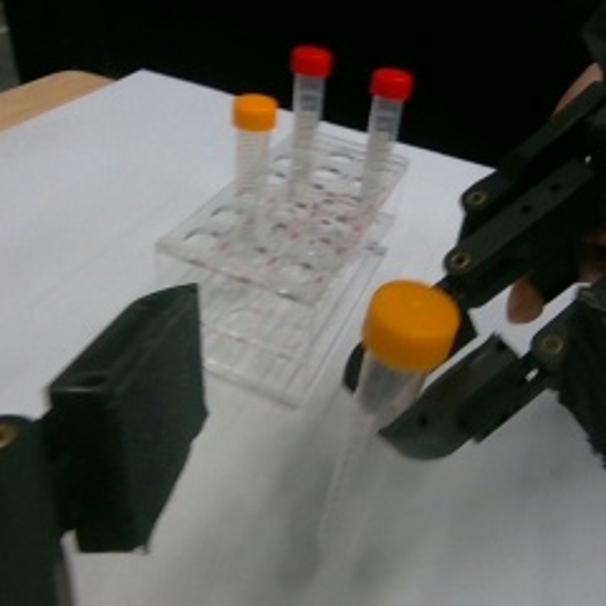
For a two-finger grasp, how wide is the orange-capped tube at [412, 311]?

1.9 centimetres.

